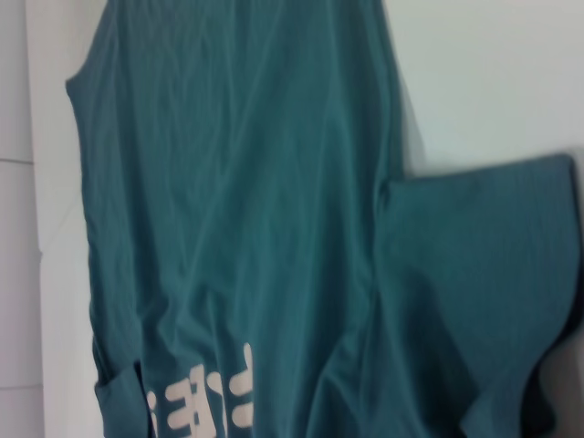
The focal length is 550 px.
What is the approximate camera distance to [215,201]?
0.381 meters

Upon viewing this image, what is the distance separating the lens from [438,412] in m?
0.226

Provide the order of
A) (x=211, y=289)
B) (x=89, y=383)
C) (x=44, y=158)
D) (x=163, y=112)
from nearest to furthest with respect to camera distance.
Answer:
(x=211, y=289) < (x=163, y=112) < (x=89, y=383) < (x=44, y=158)

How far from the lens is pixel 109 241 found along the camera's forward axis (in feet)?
2.000

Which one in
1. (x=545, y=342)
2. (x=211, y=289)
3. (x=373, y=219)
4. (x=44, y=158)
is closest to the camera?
(x=545, y=342)

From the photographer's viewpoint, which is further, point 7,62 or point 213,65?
point 7,62

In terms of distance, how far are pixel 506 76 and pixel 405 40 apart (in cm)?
6.0

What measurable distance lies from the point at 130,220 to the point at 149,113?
0.337 ft

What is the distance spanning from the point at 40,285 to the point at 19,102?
371mm

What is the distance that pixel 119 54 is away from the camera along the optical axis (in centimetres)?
59.3

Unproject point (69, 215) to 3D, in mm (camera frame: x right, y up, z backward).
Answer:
(-324, 9, -793)

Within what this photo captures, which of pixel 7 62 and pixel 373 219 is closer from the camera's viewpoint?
pixel 373 219

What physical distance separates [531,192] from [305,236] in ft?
0.437

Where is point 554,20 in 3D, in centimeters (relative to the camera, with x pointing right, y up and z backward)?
(9.2, 7.2, -19.9)

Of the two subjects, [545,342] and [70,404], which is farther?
[70,404]

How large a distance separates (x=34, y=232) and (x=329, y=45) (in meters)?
0.879

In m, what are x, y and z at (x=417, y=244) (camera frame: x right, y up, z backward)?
(0.052, -0.010, -0.241)

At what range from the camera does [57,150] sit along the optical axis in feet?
2.845

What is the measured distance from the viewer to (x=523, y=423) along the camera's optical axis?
7.99 inches

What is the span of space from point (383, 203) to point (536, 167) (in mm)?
74

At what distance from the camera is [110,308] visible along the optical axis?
593 mm

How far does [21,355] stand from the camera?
95.0 centimetres

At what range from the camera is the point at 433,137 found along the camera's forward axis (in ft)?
0.793
